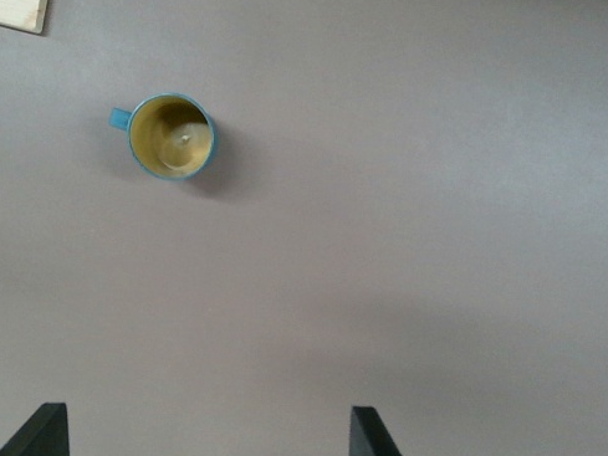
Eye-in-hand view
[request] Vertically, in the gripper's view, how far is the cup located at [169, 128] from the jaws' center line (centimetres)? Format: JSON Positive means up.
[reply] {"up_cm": 14.3}
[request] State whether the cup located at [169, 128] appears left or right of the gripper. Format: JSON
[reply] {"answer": "left"}
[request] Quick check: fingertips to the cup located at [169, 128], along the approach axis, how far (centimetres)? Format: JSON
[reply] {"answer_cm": 40.7}
